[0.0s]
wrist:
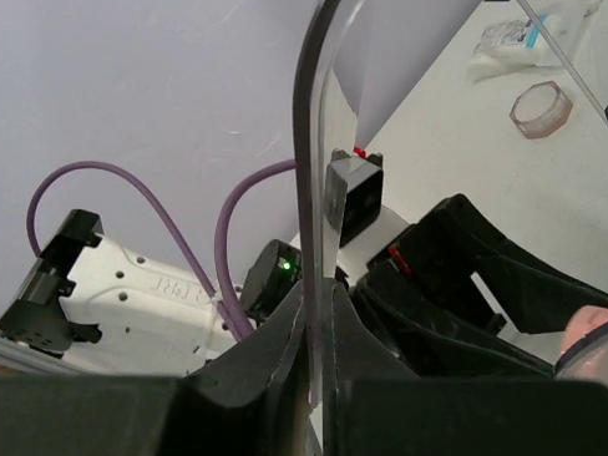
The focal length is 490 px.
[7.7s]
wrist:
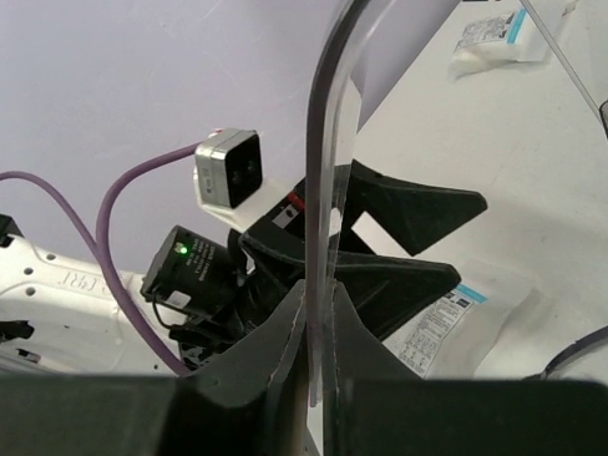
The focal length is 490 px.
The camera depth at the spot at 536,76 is 62 centimetres.
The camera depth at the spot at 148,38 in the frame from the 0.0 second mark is 77 centimetres.
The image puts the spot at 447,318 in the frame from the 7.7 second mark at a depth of 47 centimetres.
